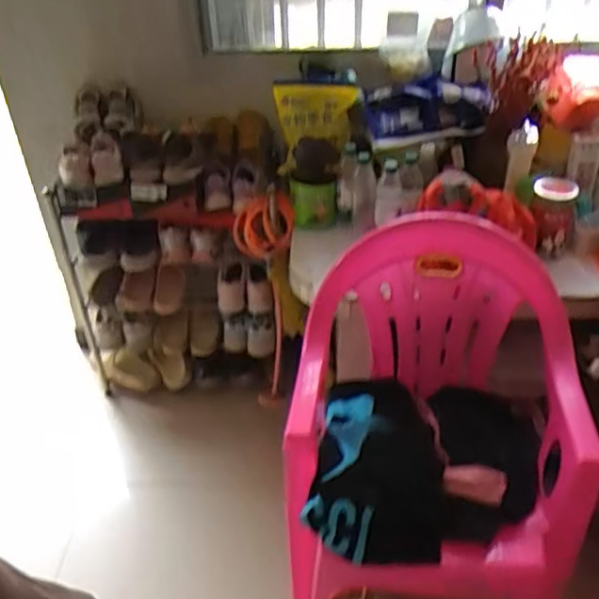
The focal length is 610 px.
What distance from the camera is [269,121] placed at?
5.184 feet

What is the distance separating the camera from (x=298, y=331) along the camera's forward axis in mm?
1686

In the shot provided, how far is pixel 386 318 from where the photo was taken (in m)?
1.328

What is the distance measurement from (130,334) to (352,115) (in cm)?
87.5

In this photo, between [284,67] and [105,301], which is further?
[105,301]

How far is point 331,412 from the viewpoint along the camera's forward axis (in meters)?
1.273

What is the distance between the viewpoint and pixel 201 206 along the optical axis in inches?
59.41

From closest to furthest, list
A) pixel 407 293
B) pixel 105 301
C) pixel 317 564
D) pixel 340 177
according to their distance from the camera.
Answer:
pixel 317 564 → pixel 407 293 → pixel 340 177 → pixel 105 301

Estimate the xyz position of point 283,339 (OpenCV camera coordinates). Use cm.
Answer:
(-4.3, 11.1, 169.9)

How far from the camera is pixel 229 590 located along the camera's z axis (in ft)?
5.854

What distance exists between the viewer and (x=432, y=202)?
133.0cm

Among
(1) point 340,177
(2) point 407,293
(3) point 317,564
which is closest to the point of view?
(3) point 317,564

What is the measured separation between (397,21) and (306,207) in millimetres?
474

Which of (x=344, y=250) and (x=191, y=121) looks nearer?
(x=344, y=250)

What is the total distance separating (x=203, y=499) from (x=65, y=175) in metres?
1.009

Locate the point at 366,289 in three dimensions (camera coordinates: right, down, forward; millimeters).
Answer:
(144, -21, 1308)

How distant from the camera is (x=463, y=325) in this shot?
1.300 m

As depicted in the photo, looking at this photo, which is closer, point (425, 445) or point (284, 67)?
point (425, 445)

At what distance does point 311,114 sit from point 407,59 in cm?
29.1

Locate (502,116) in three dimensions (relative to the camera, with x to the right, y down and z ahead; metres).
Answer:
(0.467, -0.421, 1.402)

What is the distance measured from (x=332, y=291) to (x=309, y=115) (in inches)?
16.07

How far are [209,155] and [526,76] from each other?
0.751 metres

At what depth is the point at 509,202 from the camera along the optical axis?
1.278 meters
